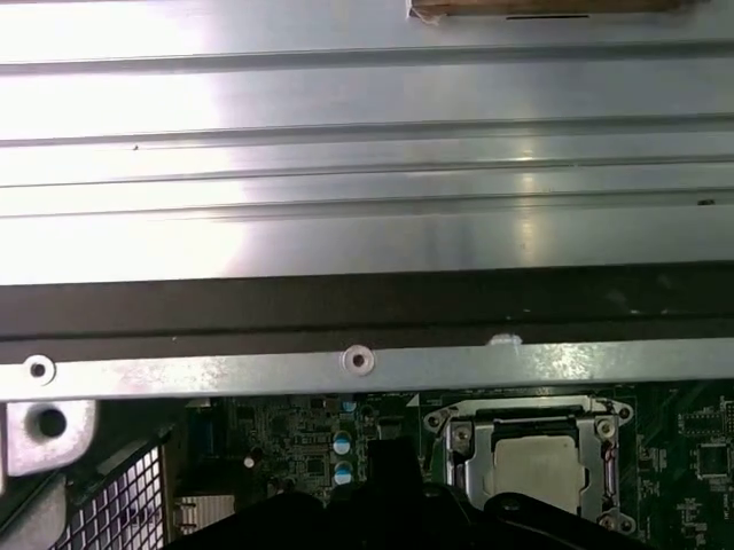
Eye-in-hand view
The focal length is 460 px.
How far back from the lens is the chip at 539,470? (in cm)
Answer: 21.3 cm
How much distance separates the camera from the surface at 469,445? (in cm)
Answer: 21.7 cm
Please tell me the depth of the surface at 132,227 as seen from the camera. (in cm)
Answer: 24.8 cm
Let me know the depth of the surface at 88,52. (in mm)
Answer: 235 mm
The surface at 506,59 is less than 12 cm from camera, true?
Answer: no
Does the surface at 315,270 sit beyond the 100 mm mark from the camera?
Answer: yes
